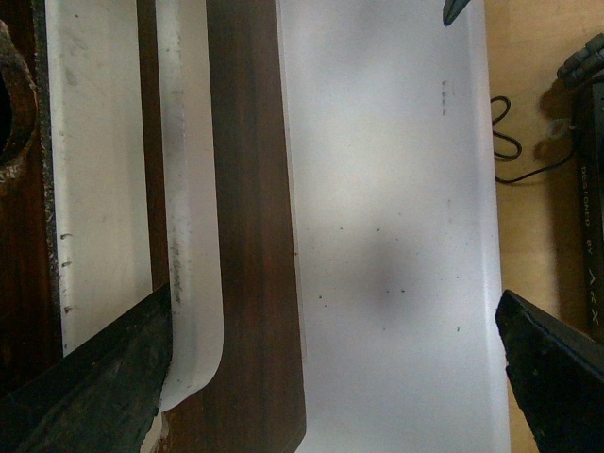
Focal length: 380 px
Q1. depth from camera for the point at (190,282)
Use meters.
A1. Roughly 0.089 meters.

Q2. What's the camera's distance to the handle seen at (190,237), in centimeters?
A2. Roughly 9.0 centimeters.

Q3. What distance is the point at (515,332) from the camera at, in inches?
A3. Roughly 3.6 inches.

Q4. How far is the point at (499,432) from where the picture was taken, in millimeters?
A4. Roughly 223 millimeters.

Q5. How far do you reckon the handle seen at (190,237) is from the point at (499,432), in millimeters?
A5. Roughly 230 millimeters.

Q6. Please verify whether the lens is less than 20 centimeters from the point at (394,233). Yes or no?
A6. No.

